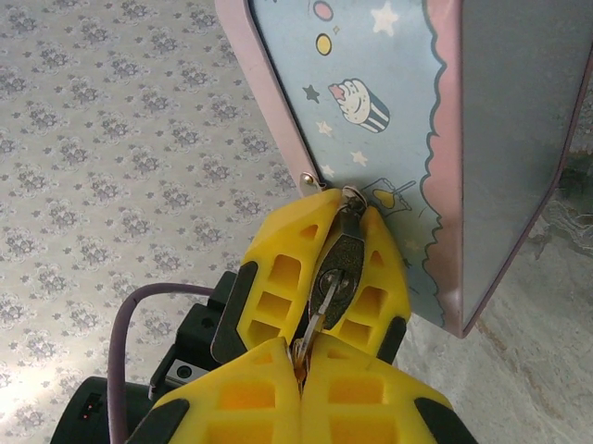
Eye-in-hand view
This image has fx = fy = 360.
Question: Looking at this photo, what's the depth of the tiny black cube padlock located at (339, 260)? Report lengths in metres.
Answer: 0.110 metres

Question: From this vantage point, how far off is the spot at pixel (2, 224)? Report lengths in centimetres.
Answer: 63.6 centimetres

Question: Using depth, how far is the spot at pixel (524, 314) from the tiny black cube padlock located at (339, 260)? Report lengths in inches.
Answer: 7.3 inches

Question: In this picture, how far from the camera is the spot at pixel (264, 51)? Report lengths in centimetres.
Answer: 10.4 centimetres

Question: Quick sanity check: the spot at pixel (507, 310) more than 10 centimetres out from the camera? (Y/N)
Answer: Y

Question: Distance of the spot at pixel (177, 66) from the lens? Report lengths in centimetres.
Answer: 67.8 centimetres

